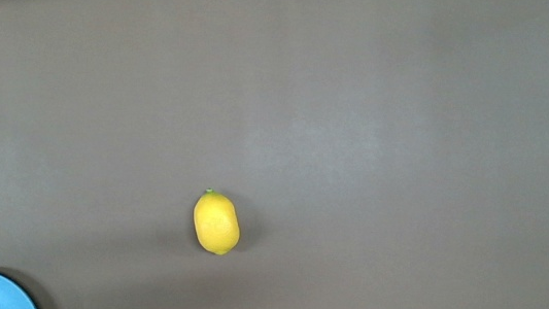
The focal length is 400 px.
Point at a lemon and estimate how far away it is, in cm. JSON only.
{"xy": [215, 217], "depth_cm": 53.1}
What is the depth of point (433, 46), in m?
0.57
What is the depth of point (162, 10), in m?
0.57
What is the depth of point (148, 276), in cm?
59.3
